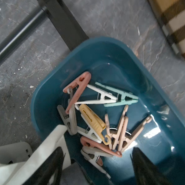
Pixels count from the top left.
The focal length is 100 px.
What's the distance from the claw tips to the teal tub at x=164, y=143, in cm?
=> 14.5 centimeters
